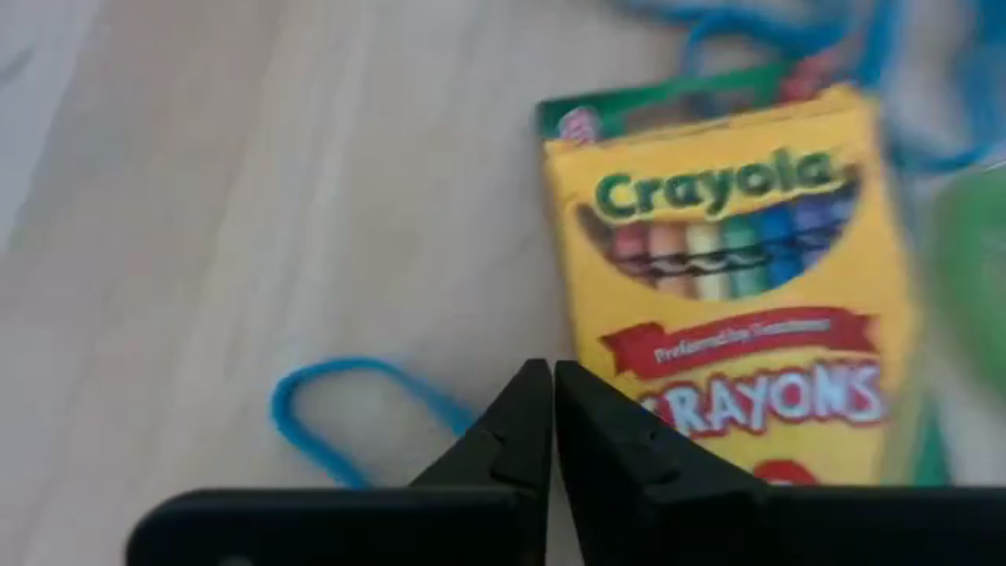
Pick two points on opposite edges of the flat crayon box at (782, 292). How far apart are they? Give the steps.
Physical size ≈ 7.1 cm
Endpoints: (571, 316), (907, 279)
Size in the image = √((907 − 571)² + (316 − 279)²) = 338 px
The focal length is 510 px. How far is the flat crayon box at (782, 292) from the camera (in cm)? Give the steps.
Depth = focal length × physical size ÷ size in the image = 510 × 7.1 ÷ 338 = 10.7 cm
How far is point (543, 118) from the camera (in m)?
0.12
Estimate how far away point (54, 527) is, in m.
0.11
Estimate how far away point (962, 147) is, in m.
0.13
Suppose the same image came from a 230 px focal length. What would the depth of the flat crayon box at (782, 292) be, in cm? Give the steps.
Depth = focal length × physical size ÷ size in the image = 230 × 7.1 ÷ 338 = 4.8 cm
